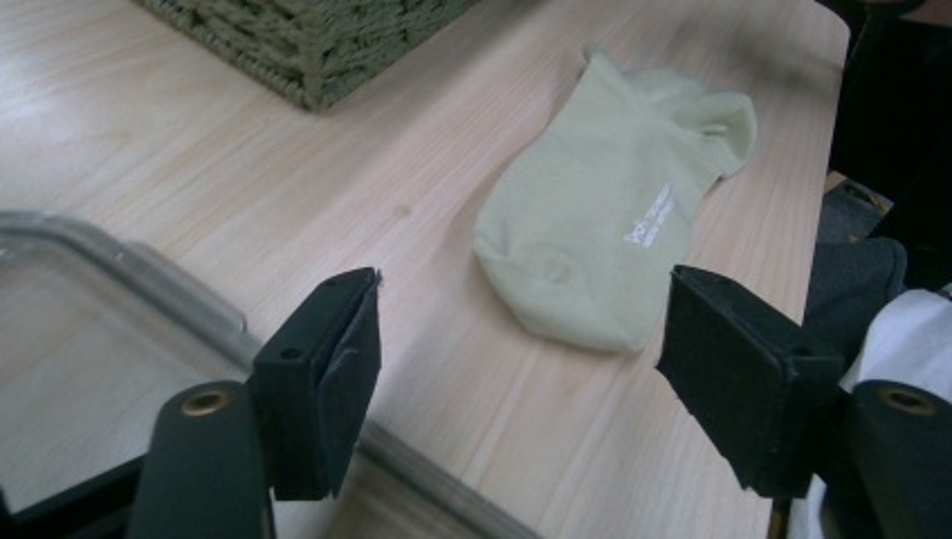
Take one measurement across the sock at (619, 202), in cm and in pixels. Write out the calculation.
Physical span ≈ 7.9 cm
Edges: (522, 150), (690, 241)
Apparent span = √((690 − 522)² + (241 − 150)²) = 191 px
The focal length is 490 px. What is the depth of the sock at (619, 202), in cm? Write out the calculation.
Depth = focal length × physical span / apparent span = 490 × 7.9 / 191 = 20.3 cm
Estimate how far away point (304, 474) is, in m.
0.069
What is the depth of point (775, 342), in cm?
7.0
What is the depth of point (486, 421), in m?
0.141
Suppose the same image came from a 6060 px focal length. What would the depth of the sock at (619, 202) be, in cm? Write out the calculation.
Depth = focal length × physical span / apparent span = 6060 × 7.9 / 191 = 250.6 cm
